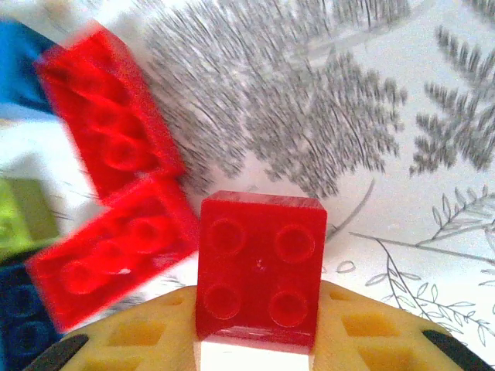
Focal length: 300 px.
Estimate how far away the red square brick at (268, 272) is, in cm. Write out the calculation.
True size ≈ 3.1 cm
Edge pixels: (198, 266), (320, 277)
Size in pixels = √((320 - 198)² + (277 - 266)²) = 122 px
Distance = focal length × true size / size in pixels = 300 × 3.1 / 122 = 7.6 cm
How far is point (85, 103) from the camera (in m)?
0.120
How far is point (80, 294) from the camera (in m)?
0.118
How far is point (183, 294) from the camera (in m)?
0.083
